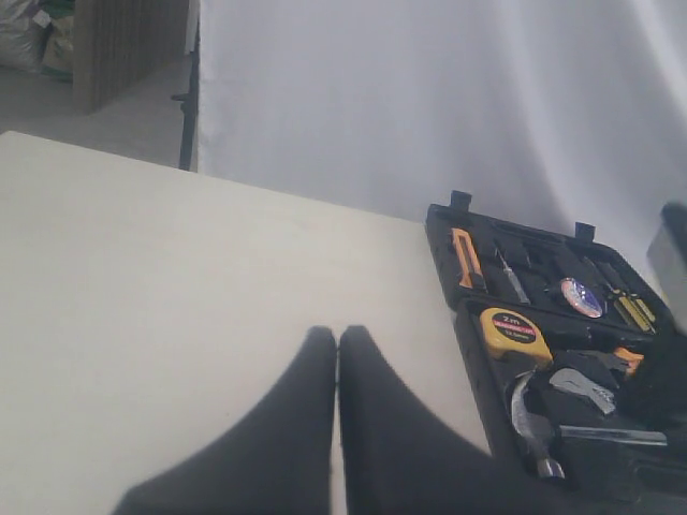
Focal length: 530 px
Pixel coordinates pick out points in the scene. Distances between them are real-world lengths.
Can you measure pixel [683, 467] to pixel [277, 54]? Approx. 0.560 m.
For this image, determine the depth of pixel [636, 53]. Approx. 0.605 m.
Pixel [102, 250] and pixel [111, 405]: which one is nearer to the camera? Pixel [111, 405].
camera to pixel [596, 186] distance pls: Approx. 0.673 m.
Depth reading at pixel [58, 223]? Approx. 0.464 m.
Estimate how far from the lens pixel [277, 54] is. Approx. 0.640 m.
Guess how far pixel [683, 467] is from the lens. Approx. 0.356 m.
